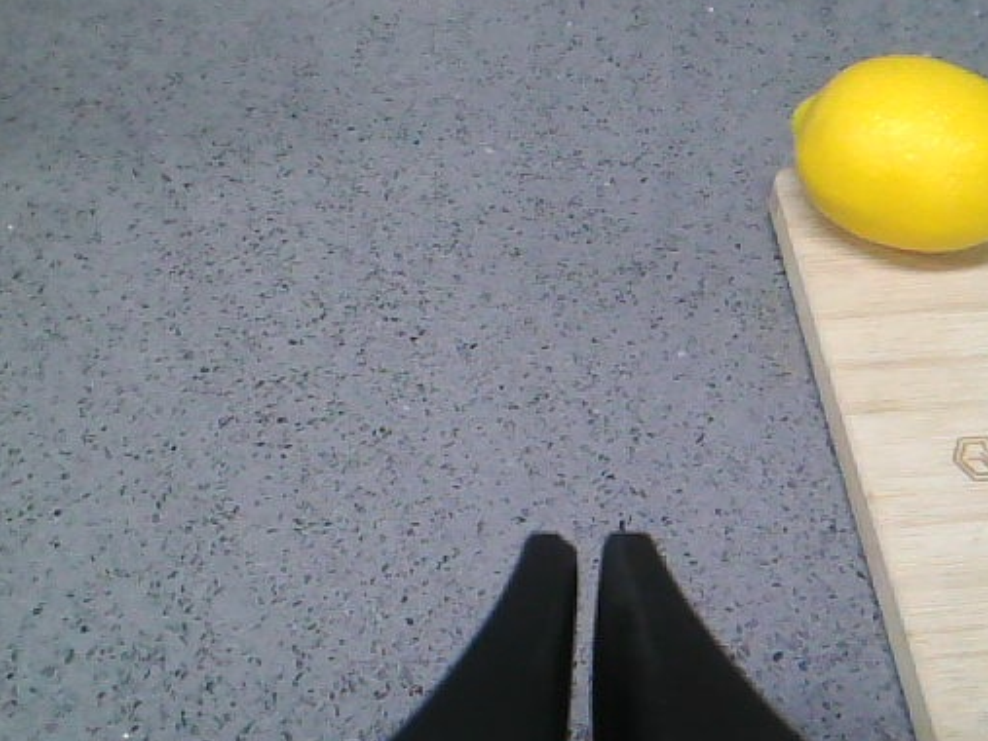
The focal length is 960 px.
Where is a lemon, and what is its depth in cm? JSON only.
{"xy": [920, 155], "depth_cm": 31.9}
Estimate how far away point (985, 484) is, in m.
0.305
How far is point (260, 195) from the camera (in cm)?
40.5
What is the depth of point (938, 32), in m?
0.475
